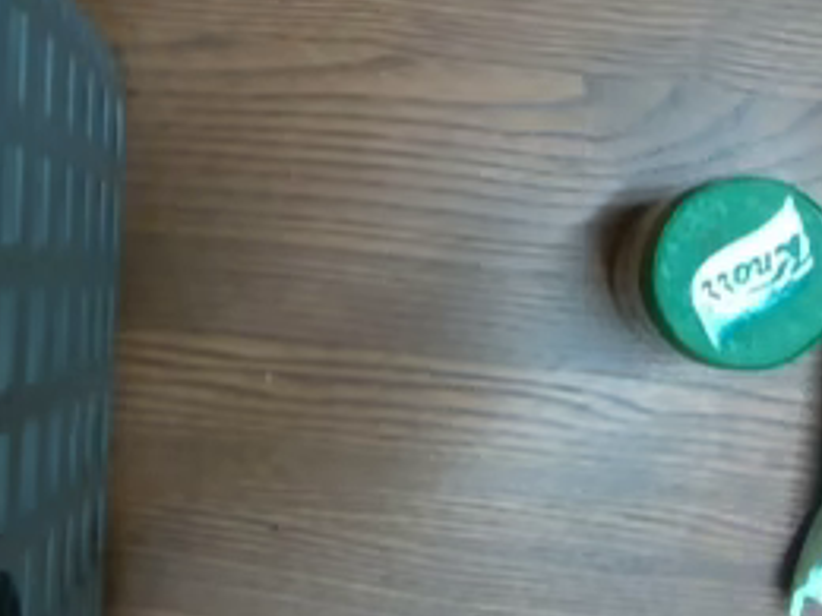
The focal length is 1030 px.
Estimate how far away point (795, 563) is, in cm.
42.1
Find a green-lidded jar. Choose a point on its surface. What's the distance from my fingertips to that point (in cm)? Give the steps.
Where the fingertips would meet: pixel (473, 608), depth ≈ 9.5 cm
Green-lidded jar: pixel (728, 270), depth ≈ 33.5 cm
Ahead = object depth − fingertip depth = 33.5 − 9.5 = 24.0 cm
Right of the fingertips ≈ 8.1 cm
Down from the fingertips ≈ -2.6 cm
Total distance = √(ahead² + right² + down²) = √(24.0² + 8.1² + (-2.6)²) = 25.5 cm
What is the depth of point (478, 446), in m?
0.420
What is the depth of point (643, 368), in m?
0.423
